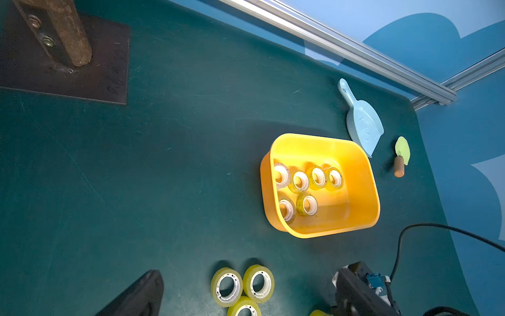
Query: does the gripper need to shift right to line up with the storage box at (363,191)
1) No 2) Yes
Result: 2
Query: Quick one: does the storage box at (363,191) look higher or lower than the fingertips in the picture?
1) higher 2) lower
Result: 1
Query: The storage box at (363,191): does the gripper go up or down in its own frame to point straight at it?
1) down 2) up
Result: 1
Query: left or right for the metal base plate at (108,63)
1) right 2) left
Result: 2
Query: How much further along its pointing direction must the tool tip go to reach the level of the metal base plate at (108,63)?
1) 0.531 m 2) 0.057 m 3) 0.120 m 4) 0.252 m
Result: 4
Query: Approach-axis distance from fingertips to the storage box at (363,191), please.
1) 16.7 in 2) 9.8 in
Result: 2
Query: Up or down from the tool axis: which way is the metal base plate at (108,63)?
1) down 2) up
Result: 2
